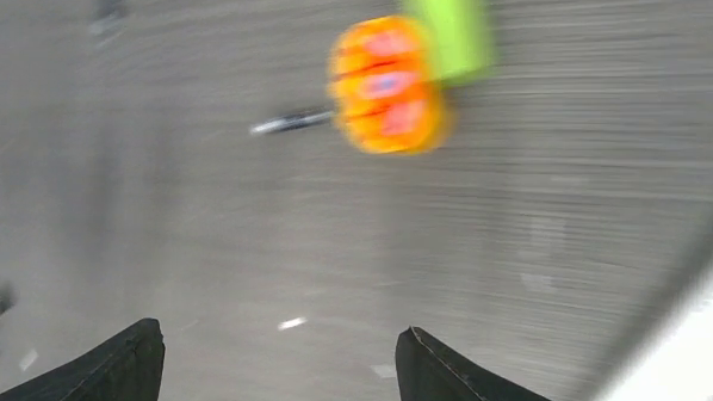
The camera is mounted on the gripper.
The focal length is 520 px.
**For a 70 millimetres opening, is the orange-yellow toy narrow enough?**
Yes

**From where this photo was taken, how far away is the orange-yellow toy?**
246 millimetres

